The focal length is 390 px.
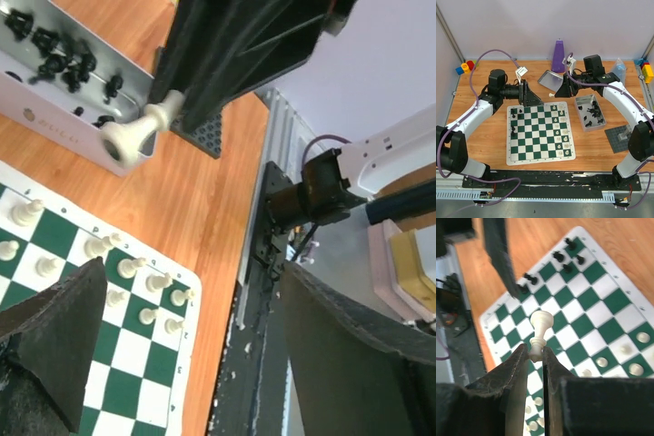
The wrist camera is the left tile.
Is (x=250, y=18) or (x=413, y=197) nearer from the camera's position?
(x=250, y=18)

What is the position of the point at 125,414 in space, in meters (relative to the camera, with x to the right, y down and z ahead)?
(-0.082, 0.175, 0.342)

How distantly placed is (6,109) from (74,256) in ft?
0.481

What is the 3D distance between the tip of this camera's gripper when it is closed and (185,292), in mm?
285

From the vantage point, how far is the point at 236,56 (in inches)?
6.16

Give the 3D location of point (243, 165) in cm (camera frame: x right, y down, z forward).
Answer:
(4.0, -8.3, 62.7)

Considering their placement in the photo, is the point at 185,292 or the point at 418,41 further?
the point at 418,41

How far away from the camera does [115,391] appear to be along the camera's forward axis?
34.3 cm

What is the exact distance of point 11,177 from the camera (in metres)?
0.337

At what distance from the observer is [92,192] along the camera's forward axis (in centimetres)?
39.6

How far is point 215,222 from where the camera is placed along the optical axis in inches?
20.77

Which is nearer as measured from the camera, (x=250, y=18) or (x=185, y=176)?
(x=250, y=18)

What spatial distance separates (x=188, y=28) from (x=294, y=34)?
5.3 cm

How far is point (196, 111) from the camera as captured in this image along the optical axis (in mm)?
162

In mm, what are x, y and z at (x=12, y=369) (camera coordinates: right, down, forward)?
(-35, 26, 65)

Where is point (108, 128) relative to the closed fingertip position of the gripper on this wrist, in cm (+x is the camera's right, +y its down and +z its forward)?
(-3.2, -5.3, 0.1)

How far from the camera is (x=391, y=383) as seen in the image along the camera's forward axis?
6.3cm

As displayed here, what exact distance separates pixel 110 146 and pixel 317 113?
2.503 ft

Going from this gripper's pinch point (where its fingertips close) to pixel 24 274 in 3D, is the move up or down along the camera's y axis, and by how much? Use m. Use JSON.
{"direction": "down", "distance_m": 0.028}

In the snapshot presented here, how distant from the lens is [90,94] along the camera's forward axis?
438mm

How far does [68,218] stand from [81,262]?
0.142ft

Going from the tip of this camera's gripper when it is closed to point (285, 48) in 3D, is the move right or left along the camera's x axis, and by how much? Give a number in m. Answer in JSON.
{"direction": "right", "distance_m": 0.041}

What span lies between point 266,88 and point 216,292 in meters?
0.491

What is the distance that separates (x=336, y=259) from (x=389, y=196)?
0.266 m

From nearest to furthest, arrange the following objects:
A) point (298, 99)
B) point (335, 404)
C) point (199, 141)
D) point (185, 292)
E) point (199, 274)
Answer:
point (335, 404) < point (185, 292) < point (199, 274) < point (199, 141) < point (298, 99)

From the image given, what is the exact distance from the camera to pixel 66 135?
14.67 inches

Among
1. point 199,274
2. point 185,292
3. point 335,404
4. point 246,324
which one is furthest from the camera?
point 246,324
